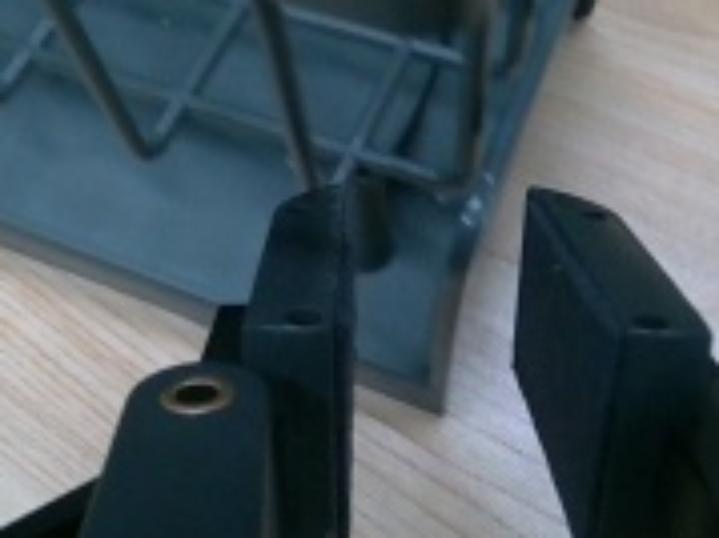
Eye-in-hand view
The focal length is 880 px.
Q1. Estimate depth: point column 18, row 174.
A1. 0.160 m

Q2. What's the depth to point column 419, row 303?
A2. 0.134 m

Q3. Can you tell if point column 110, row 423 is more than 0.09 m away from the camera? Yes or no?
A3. yes

